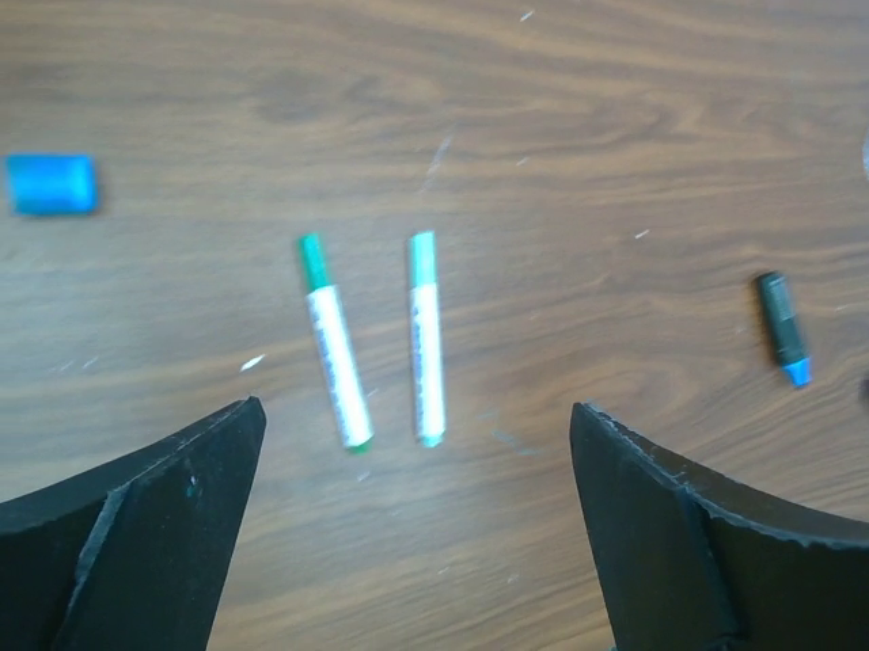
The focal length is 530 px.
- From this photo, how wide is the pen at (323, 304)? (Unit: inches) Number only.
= 0.7
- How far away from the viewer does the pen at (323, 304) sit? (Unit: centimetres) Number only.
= 28.4
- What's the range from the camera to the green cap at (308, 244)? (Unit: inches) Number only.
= 11.1
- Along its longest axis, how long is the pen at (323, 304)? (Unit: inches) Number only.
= 4.8
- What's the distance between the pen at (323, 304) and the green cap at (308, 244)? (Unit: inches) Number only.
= 1.3
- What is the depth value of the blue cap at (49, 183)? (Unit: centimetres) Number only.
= 23.2
